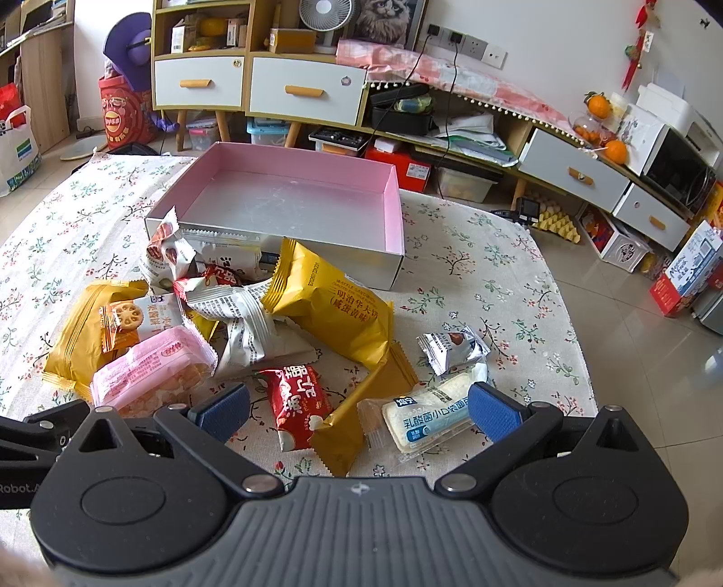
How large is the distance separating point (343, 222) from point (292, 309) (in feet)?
0.66

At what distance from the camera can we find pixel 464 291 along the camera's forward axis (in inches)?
13.96

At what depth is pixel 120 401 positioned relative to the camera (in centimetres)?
16.2

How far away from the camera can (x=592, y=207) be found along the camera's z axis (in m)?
1.26

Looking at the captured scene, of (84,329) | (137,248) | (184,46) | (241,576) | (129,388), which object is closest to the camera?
(241,576)

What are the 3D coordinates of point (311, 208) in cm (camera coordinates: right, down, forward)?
(-5.7, -12.1, 39.9)

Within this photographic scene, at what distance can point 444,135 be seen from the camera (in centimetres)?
96.7

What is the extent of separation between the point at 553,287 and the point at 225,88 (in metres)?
1.11

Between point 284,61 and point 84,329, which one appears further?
point 284,61

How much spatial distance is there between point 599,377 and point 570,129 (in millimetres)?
820

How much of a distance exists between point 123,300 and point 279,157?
286mm

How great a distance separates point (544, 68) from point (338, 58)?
81.3 centimetres

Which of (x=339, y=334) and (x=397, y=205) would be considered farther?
(x=397, y=205)

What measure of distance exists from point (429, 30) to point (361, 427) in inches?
50.99

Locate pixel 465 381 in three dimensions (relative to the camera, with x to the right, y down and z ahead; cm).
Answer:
(8.5, 5.9, 25.4)

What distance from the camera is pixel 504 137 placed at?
1.02 metres

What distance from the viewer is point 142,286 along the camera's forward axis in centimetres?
25.6

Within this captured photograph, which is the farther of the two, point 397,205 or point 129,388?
point 397,205

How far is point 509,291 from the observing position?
37.3 centimetres

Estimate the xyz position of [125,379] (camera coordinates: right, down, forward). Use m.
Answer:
(-0.144, 0.045, 0.169)

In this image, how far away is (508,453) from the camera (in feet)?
0.21

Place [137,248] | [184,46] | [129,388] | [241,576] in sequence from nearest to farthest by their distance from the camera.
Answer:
[241,576] → [129,388] → [137,248] → [184,46]

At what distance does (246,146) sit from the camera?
404 millimetres
